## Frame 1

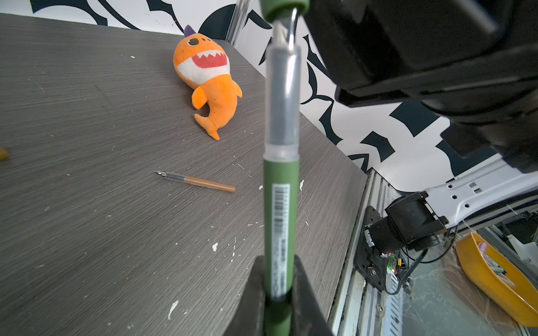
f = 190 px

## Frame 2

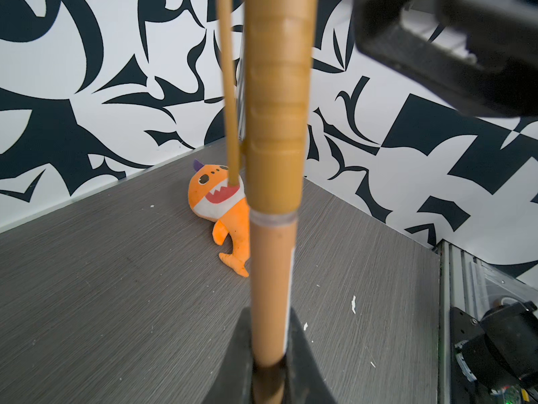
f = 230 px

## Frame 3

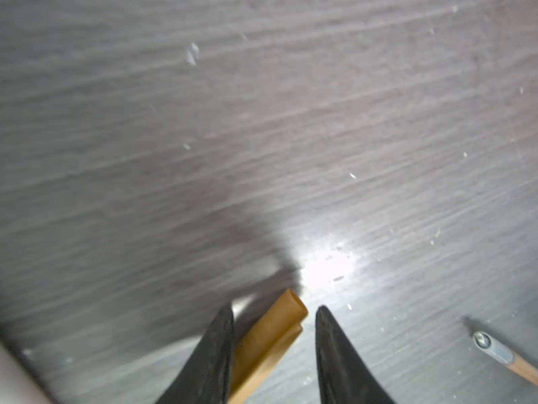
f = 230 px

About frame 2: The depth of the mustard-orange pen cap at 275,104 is 4.1 centimeters.
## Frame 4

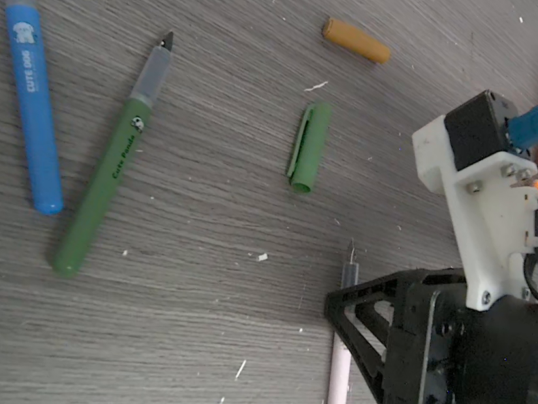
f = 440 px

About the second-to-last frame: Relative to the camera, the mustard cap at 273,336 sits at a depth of 9.7 centimeters.
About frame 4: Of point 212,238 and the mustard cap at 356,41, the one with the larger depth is the mustard cap at 356,41.
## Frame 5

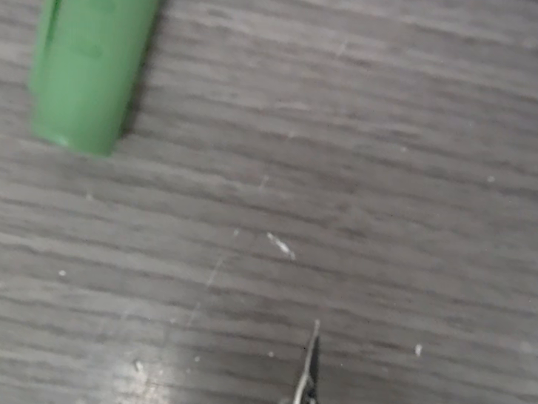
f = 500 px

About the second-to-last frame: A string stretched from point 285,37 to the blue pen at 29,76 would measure 15.1 centimeters.
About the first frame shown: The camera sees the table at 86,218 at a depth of 21.5 centimeters.
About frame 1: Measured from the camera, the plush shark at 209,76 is 39.5 centimeters away.
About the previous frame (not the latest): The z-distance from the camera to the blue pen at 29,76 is 19.9 centimeters.
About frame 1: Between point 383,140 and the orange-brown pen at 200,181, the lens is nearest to the orange-brown pen at 200,181.
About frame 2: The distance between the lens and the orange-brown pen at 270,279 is 5.6 centimeters.
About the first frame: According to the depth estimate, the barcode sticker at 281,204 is 6.0 centimeters from the camera.
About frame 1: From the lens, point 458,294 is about 47.9 centimeters away.
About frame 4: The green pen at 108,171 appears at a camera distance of 20.9 centimeters.
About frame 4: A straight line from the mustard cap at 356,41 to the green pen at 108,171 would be 19.2 centimeters long.
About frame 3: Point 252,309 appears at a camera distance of 10.2 centimeters.
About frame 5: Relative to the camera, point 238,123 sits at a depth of 8.5 centimeters.
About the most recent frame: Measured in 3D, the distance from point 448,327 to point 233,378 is 4.0 centimeters.
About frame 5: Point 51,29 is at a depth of 8.0 centimeters.
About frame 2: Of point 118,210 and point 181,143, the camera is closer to point 118,210.
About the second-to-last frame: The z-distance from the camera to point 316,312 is 26.5 centimeters.
